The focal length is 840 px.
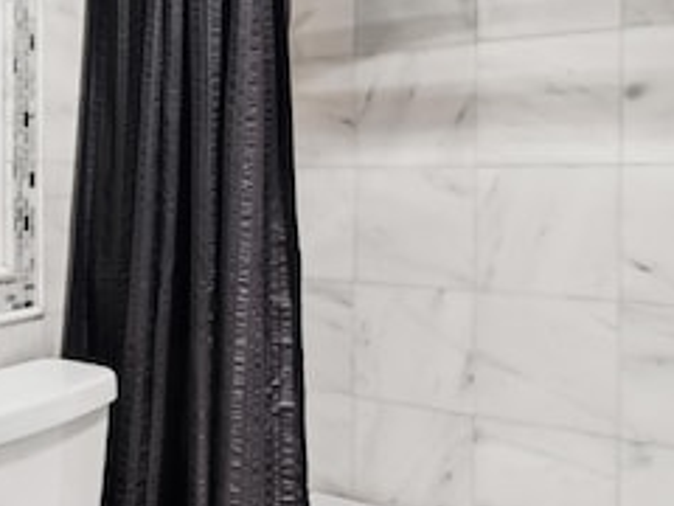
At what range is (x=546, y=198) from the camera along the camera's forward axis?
225cm

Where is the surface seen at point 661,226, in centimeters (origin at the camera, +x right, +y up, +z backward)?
(70, 7, -217)

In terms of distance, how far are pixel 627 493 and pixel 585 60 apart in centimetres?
102

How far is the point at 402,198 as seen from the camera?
7.80 feet

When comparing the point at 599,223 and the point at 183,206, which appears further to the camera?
the point at 599,223

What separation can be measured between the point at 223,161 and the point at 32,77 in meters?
0.46

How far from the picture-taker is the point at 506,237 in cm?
229

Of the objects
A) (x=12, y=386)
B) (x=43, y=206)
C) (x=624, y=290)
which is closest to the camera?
(x=12, y=386)

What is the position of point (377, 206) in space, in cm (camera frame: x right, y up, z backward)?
(9, 13, -241)

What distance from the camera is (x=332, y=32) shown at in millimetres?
2442

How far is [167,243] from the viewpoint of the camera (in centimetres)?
160

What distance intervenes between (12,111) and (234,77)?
1.53ft

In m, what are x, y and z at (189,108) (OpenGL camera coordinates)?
(-0.29, 0.28, -1.60)

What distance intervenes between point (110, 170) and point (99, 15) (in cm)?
34

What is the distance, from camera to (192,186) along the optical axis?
1588 millimetres

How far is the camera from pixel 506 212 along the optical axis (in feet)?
7.50

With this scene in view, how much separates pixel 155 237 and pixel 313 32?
3.53 ft

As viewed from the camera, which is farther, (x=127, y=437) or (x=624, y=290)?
(x=624, y=290)

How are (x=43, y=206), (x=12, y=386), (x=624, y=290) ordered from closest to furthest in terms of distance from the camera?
(x=12, y=386), (x=43, y=206), (x=624, y=290)

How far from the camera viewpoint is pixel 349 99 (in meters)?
2.42

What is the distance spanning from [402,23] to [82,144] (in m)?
1.01

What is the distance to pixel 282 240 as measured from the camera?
5.10 ft

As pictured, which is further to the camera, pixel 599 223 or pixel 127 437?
pixel 599 223
